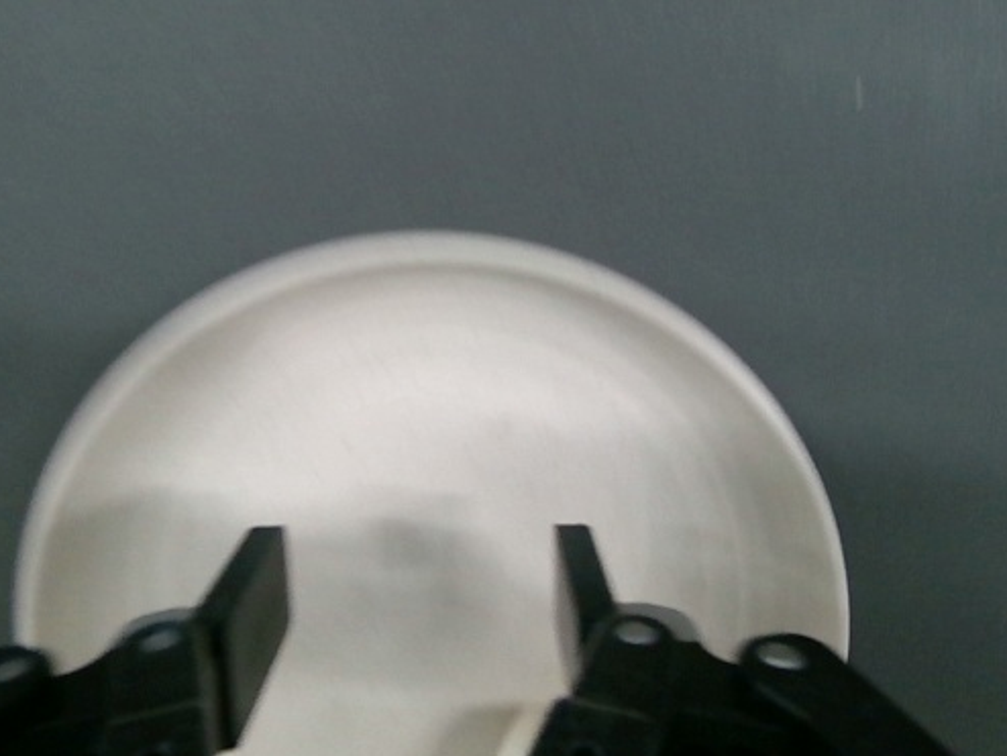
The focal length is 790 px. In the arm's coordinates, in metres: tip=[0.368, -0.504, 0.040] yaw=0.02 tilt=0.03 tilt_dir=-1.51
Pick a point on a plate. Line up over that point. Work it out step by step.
Plate: pixel (416, 402)
Where the gripper would land: (430, 526)
Gap right in the picture ≈ -0.002 m
Gap up in the picture ≈ 0.033 m
Picture right, in the arm's axes = (cos(yaw), sin(yaw)) = (cos(0.02), sin(0.02)) = (1.000, 0.020)
Picture up, in the arm's axes = (-sin(yaw), cos(yaw)) = (-0.020, 1.000)
Move = gap right × picture right + gap up × picture up = -0.002 × (1.000, 0.020) + 0.033 × (-0.020, 1.000) = (-0.003, 0.033) m
Goal = tip + move = (0.368, -0.504) + (-0.003, 0.033) = (0.365, -0.471) m
Distance to move = √((-0.003)² + 0.033²) = 0.033 m
Lined up to begin with (within 0.02 m)? 0.033 ≥ 0.02, so no
